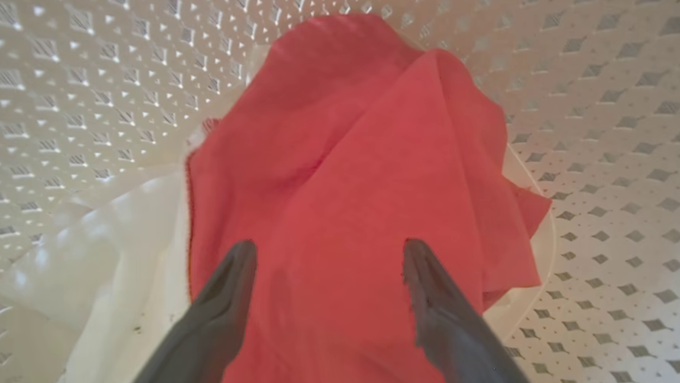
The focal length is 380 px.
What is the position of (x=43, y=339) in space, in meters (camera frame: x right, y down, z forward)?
(-0.127, 0.063, 0.154)

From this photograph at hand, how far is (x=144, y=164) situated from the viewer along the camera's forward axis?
0.15 meters

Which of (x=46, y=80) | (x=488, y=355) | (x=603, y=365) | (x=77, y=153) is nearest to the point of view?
(x=488, y=355)

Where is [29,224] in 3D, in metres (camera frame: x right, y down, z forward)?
(-0.113, 0.012, 0.133)

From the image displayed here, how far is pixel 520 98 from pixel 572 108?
0.02 m

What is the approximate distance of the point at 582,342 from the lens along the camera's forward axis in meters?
0.16

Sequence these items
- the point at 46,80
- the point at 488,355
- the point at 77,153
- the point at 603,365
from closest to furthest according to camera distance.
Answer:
the point at 488,355 → the point at 46,80 → the point at 77,153 → the point at 603,365

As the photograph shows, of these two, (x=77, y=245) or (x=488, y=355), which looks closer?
(x=488, y=355)

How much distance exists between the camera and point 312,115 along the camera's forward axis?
0.14m

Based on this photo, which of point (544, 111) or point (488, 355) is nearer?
point (488, 355)

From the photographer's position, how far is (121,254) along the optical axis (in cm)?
15.7

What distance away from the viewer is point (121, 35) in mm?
106

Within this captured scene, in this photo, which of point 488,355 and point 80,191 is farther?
point 80,191

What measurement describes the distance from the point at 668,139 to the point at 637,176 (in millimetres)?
20

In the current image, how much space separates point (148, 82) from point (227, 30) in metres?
0.03

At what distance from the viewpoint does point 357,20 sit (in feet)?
0.47

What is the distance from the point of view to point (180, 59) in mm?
127

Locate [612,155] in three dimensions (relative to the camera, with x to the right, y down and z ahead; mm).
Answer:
(104, -14, 142)

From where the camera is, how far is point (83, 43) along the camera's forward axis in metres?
0.10

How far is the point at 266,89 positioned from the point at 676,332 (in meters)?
0.18

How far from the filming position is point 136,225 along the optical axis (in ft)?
0.52

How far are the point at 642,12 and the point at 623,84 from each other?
0.081 ft

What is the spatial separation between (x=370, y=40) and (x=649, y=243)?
0.14m
